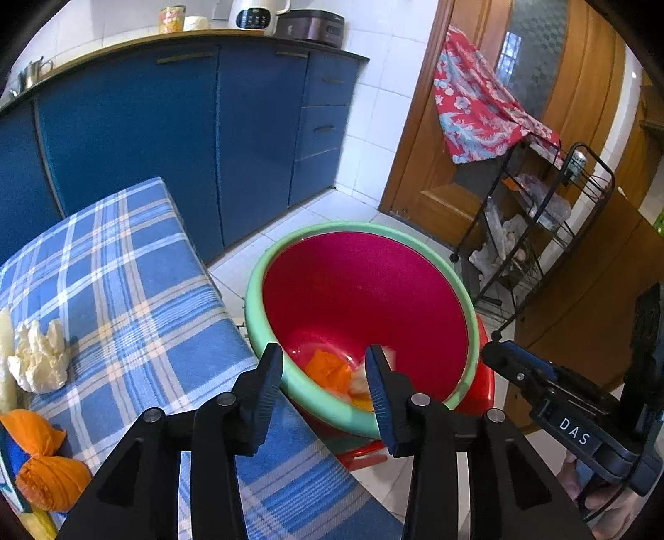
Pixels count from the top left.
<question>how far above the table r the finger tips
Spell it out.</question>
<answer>Four centimetres.</answer>
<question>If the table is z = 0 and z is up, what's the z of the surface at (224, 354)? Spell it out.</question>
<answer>Zero centimetres.</answer>
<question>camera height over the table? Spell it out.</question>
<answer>Sixteen centimetres.</answer>
